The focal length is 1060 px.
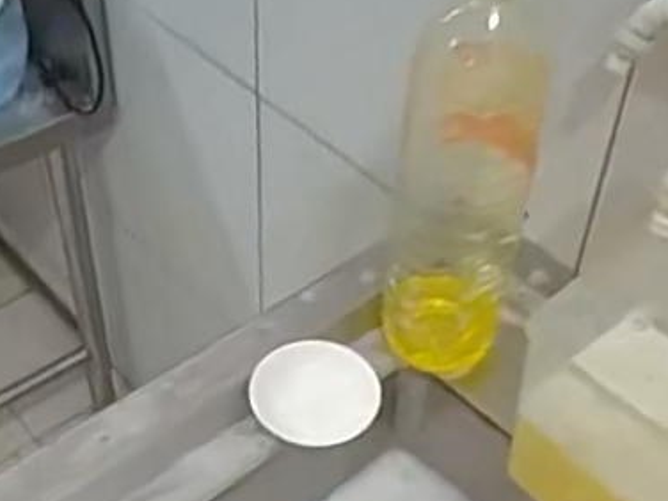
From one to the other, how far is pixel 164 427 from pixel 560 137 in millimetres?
351

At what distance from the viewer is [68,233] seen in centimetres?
172.1

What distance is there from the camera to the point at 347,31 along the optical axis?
1152mm

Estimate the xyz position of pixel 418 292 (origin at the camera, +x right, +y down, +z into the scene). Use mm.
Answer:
(60, 30, 751)

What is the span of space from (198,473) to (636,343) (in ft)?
1.00

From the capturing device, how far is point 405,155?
70.9cm

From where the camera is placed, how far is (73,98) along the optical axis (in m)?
1.34

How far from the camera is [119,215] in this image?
166.1 cm

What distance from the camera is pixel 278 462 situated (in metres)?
0.72

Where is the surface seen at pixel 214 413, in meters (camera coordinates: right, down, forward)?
(-0.082, 0.111, 0.728)

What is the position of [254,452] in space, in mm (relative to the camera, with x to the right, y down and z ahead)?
(-54, 139, 732)

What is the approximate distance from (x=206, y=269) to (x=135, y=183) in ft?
0.56

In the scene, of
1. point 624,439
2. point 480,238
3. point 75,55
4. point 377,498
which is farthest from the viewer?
point 75,55

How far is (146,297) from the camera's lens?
171.3cm

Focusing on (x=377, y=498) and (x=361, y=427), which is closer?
(x=361, y=427)

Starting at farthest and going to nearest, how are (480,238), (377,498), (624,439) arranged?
(377,498)
(480,238)
(624,439)

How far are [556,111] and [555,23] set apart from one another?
0.220 feet

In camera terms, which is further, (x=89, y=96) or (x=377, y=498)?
(x=89, y=96)

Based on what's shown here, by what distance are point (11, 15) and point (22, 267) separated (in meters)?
0.66

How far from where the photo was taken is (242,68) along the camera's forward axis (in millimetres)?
1417

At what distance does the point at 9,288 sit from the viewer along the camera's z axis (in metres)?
1.90

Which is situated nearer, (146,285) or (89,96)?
(89,96)

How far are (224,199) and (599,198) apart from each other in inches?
34.61
